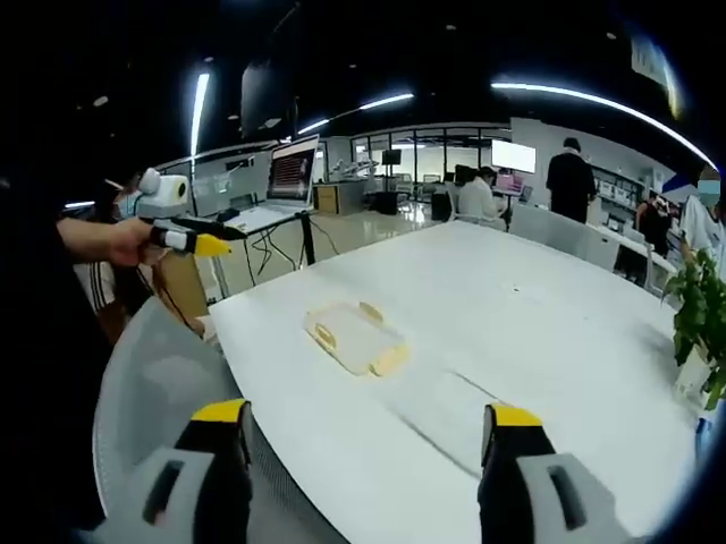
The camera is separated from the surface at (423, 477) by 18.8 centimetres.
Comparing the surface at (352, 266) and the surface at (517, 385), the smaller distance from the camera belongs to the surface at (517, 385).
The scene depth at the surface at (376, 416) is 26.5 centimetres.
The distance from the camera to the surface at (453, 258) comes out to 69.5 centimetres.
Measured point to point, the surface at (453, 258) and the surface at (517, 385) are 48.4 centimetres apart.
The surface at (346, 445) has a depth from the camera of 23.0 centimetres.
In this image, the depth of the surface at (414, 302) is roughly 49.1 centimetres.
